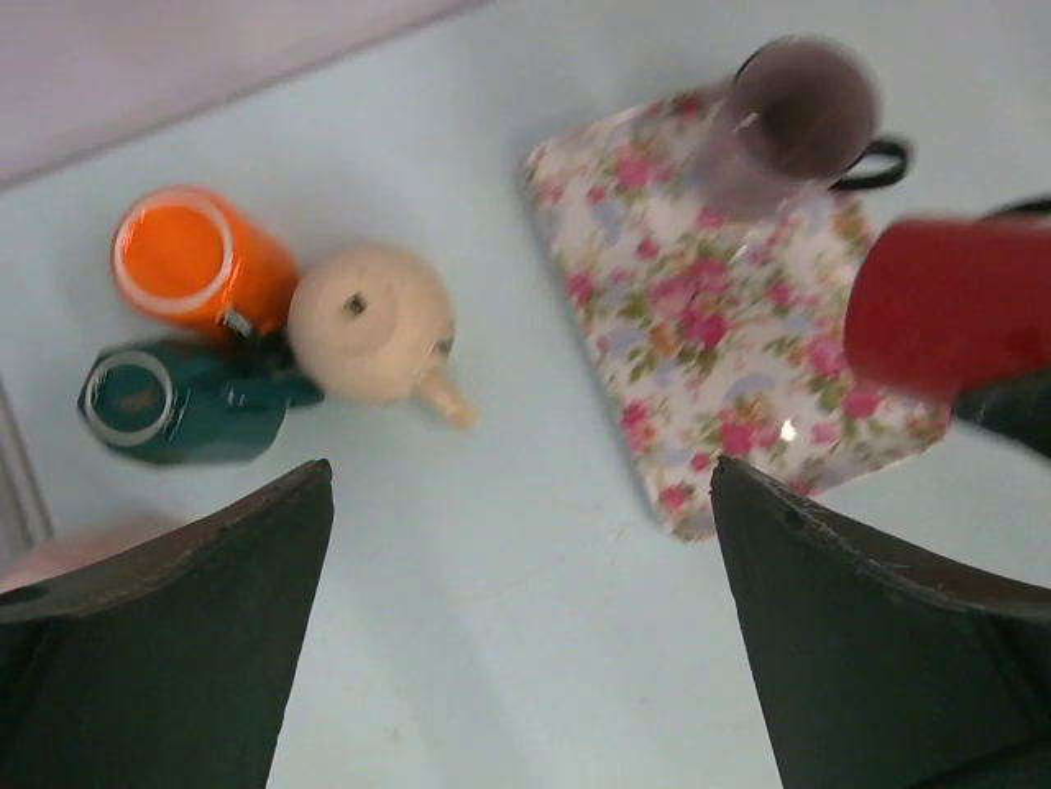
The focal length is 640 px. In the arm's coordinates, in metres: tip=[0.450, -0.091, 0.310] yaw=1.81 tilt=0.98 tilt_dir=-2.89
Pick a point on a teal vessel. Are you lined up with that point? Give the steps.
Teal vessel: at (163, 398)
Spot straight below the gripper: (540, 466)
Offset right in the picture ~ -0.197 m
Offset up in the picture ~ 0.037 m
Picture right, in the arm's axes = (cos(yaw), sin(yaw)) = (cos(1.81), sin(1.81)) = (-0.237, 0.972)
Picture up, in the arm's axes = (-sin(yaw), cos(yaw)) = (-0.972, -0.237)
Move = offset right * picture right + offset up * picture up = -0.197 * (-0.237, 0.972) + 0.037 * (-0.972, -0.237) = (0.011, -0.200) m
Goal = tip + move = (0.450, -0.091) + (0.011, -0.200) = (0.461, -0.291) m
Distance to move = sqrt(0.011**2 + (-0.200)**2) = 0.200 m
Lined up (within 0.02 m)? 0.200 >= 0.02, so no
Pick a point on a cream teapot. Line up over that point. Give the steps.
Cream teapot: at (375, 321)
Spot straight below the gripper: (540, 466)
Offset right in the picture ~ -0.092 m
Offset up in the picture ~ 0.083 m
Picture right, in the arm's axes = (cos(yaw), sin(yaw)) = (cos(1.81), sin(1.81)) = (-0.237, 0.972)
Picture up, in the arm's axes = (-sin(yaw), cos(yaw)) = (-0.972, -0.237)
Move = offset right * picture right + offset up * picture up = -0.092 * (-0.237, 0.972) + 0.083 * (-0.972, -0.237) = (-0.059, -0.109) m
Goal = tip + move = (0.450, -0.091) + (-0.059, -0.109) = (0.391, -0.200) m
Distance to move = sqrt((-0.059)**2 + (-0.109)**2) = 0.124 m
Lined up before moving (within 0.02 m)? 0.124 >= 0.02, so no
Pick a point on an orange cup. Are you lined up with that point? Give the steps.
Orange cup: at (179, 253)
Spot straight below the gripper: (540, 466)
Offset right in the picture ~ -0.208 m
Offset up in the picture ~ 0.125 m
Picture right, in the arm's axes = (cos(yaw), sin(yaw)) = (cos(1.81), sin(1.81)) = (-0.237, 0.972)
Picture up, in the arm's axes = (-sin(yaw), cos(yaw)) = (-0.972, -0.237)
Move = offset right * picture right + offset up * picture up = -0.208 * (-0.237, 0.972) + 0.125 * (-0.972, -0.237) = (-0.072, -0.232) m
Goal = tip + move = (0.450, -0.091) + (-0.072, -0.232) = (0.378, -0.323) m
Distance to move = sqrt((-0.072)**2 + (-0.232)**2) = 0.243 m
Lined up (within 0.02 m)? 0.243 >= 0.02, so no
